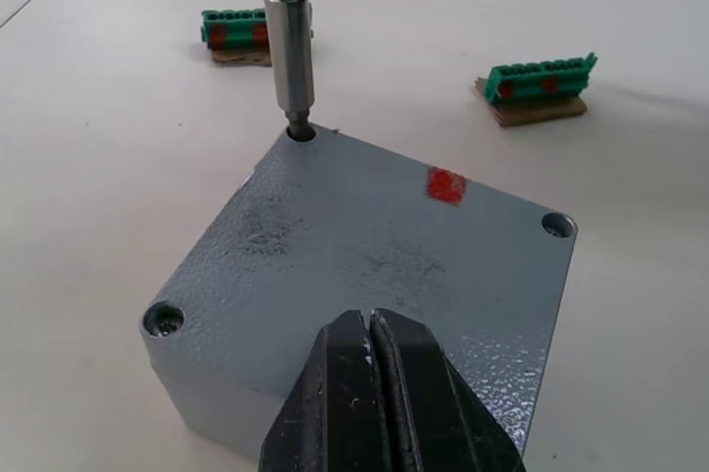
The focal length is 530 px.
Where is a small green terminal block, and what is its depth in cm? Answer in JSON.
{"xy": [562, 78], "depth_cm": 23.1}
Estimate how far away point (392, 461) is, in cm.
6.3
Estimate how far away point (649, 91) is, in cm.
25.9
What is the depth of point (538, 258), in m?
0.118
